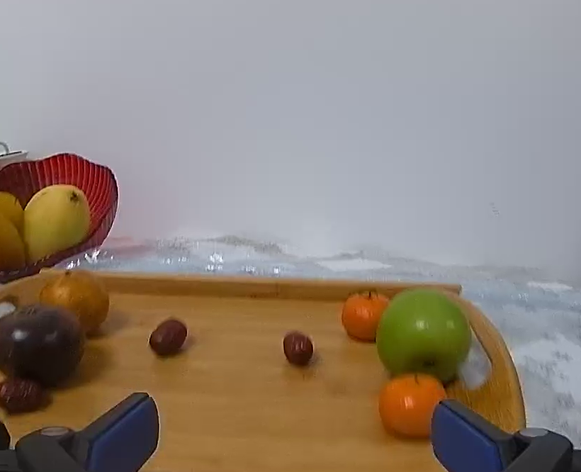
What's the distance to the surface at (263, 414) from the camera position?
The surface at (263, 414) sits about 0.279 meters away.
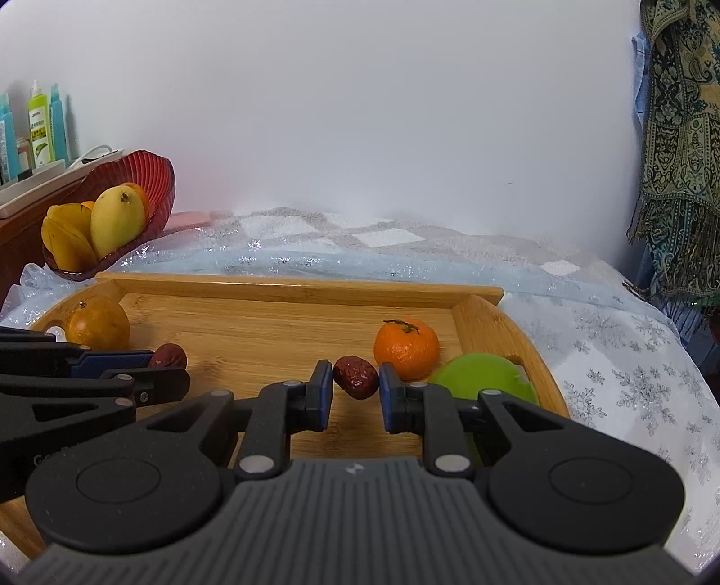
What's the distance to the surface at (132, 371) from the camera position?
The surface at (132, 371) sits about 0.127 meters away.
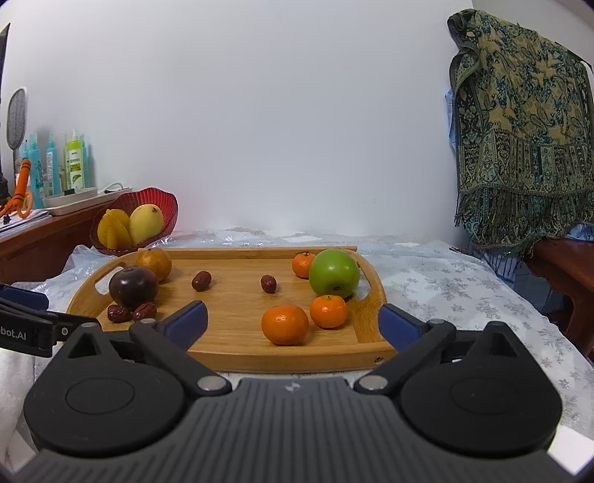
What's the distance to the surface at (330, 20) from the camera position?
The surface at (330, 20) sits about 0.549 meters away.
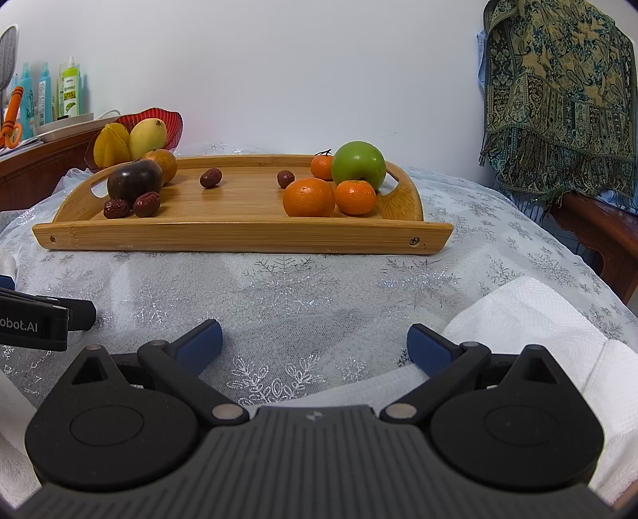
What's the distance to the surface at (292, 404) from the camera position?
The surface at (292, 404) sits about 0.118 meters away.
